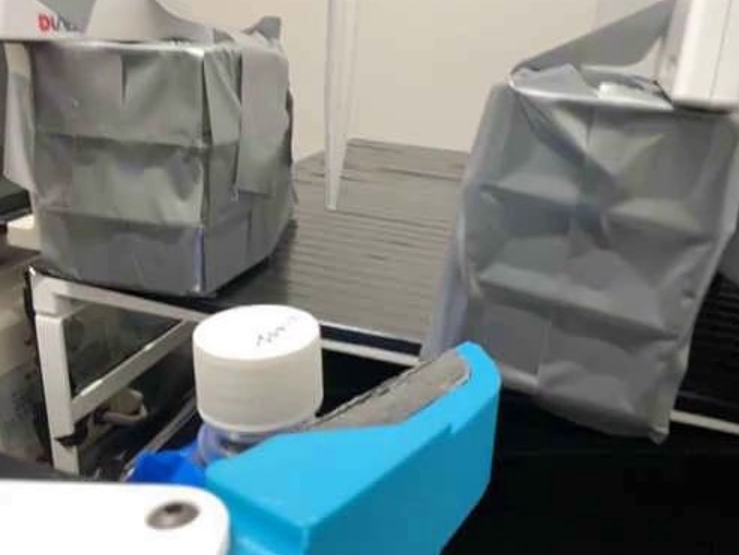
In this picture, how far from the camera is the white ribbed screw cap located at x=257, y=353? 19.0cm
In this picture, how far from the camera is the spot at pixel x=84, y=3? 30.2cm
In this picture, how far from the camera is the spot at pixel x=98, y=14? 30.8cm
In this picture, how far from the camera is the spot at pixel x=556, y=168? 21.7cm
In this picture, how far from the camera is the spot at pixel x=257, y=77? 32.4cm
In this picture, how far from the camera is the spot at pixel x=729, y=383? 26.9cm
